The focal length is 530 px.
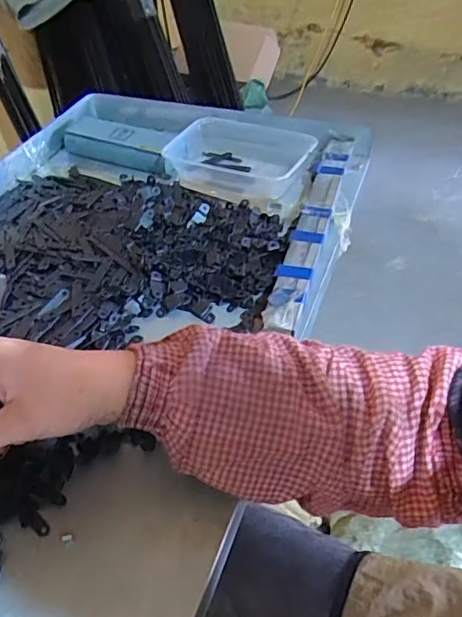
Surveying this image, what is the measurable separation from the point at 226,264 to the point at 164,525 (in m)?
0.26

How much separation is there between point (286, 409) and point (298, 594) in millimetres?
247

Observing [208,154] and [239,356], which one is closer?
[239,356]

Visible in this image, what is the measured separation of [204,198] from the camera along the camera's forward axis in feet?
2.02

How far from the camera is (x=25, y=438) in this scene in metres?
0.30

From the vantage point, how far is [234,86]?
6.191 ft

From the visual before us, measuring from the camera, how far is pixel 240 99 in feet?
6.32

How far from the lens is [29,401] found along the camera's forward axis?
30.2cm

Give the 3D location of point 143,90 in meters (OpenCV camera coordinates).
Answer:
(-0.271, -0.650, 1.634)

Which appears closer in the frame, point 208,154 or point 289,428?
point 289,428

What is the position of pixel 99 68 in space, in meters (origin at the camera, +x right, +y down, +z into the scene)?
(-0.375, -0.671, 1.517)

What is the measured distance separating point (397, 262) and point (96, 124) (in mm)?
1425

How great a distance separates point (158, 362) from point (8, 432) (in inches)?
3.92

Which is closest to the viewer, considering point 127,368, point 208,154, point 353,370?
point 127,368

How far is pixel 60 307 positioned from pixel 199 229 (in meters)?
0.17

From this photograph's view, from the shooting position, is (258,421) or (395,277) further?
(395,277)

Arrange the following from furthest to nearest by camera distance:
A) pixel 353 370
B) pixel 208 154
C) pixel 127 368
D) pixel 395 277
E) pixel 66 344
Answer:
pixel 395 277, pixel 208 154, pixel 66 344, pixel 353 370, pixel 127 368

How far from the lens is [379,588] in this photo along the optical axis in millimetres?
487

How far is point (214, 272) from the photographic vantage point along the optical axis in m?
0.50

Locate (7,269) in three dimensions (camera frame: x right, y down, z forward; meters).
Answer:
(-0.216, -0.037, 0.495)

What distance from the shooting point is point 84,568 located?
12.52 inches

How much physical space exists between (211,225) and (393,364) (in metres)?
0.27

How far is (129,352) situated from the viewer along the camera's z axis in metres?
0.34
